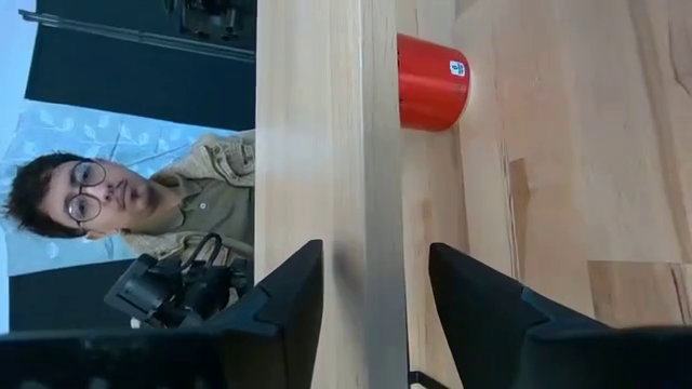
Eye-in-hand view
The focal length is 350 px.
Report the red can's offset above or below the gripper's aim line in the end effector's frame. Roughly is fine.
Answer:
up 5 cm
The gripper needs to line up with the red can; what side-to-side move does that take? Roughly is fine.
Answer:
right 5 cm
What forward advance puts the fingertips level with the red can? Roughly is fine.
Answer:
18 cm
